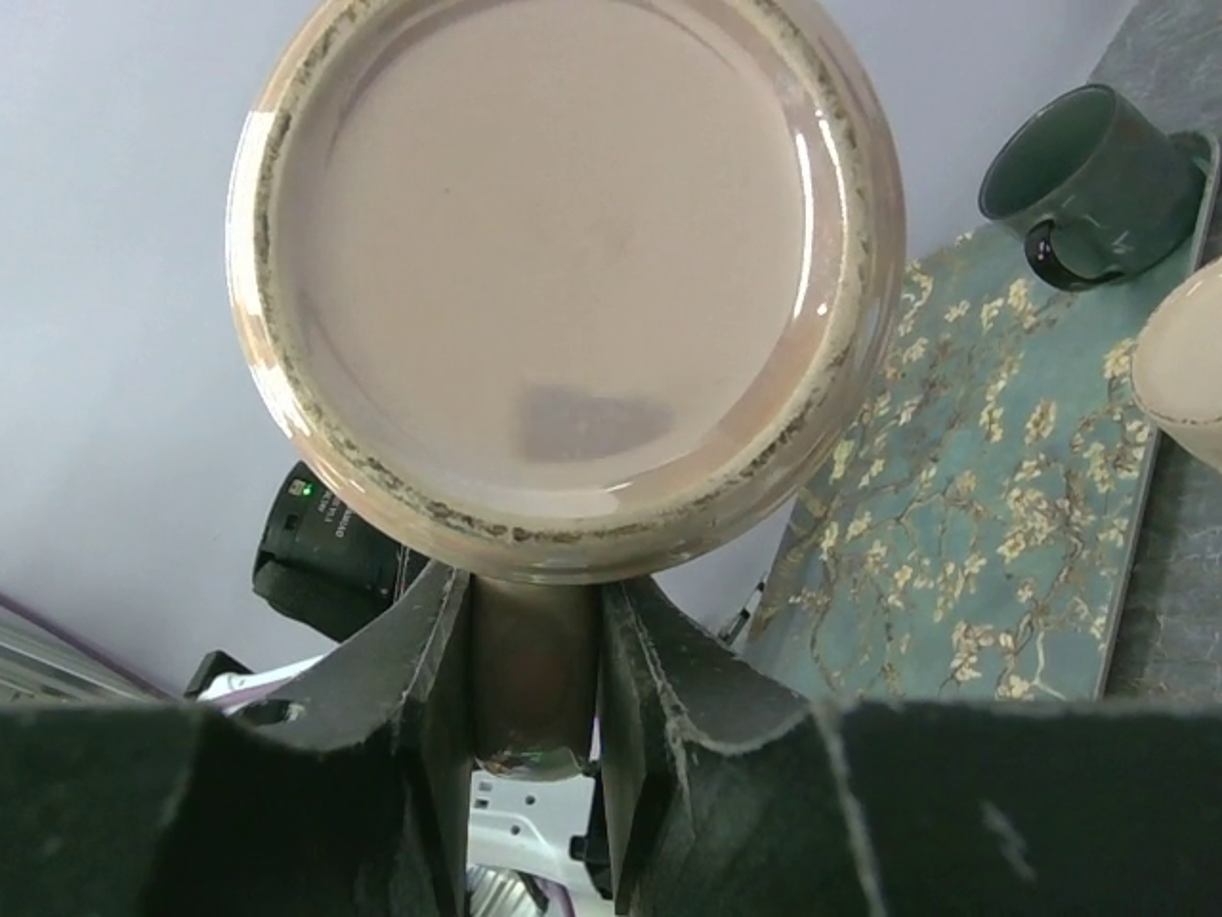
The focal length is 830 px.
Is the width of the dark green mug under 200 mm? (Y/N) Y.
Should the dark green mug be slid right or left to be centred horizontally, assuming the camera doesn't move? Left.
